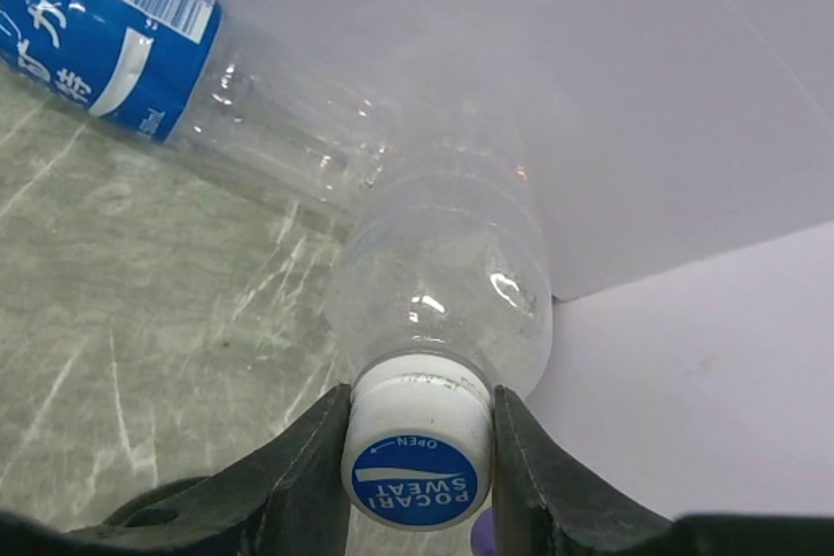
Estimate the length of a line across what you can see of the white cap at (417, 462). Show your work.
True size ≈ 3.7 cm
Edge pixels: (407, 529), (434, 356)
Size in pixels = √((434 − 407)² + (529 − 356)²) = 175 px
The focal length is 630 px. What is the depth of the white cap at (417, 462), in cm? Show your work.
Depth = focal length × true size ÷ size in pixels = 630 × 3.7 ÷ 175 = 13.3 cm
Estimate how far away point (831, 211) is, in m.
0.300
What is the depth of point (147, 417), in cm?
26.3
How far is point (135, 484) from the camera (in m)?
0.255
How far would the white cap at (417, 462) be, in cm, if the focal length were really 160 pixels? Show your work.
Depth = focal length × true size ÷ size in pixels = 160 × 3.7 ÷ 175 = 3.4 cm
